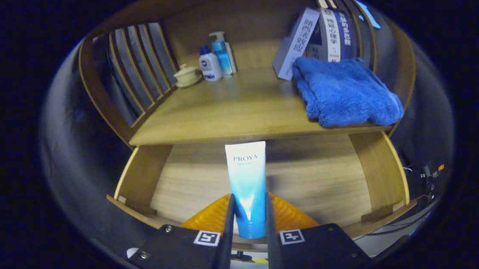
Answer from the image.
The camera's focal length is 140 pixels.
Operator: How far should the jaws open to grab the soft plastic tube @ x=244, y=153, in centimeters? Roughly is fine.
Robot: 3 centimeters
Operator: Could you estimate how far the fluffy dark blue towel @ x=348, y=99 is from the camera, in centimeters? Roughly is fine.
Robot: 14 centimeters
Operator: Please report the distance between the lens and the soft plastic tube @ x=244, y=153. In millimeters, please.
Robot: 140 millimeters
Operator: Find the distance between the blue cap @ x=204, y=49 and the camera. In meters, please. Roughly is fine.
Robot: 0.29 meters
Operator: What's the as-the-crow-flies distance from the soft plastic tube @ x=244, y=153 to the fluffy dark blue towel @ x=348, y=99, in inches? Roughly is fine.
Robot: 6 inches
